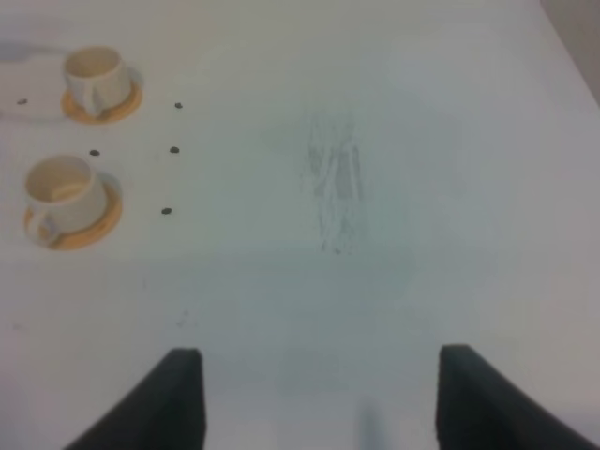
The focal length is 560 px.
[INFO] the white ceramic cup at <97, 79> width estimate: 54 millimetres
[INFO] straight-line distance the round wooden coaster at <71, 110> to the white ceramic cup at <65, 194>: 126 millimetres
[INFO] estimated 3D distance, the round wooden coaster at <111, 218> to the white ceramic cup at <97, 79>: 137 millimetres
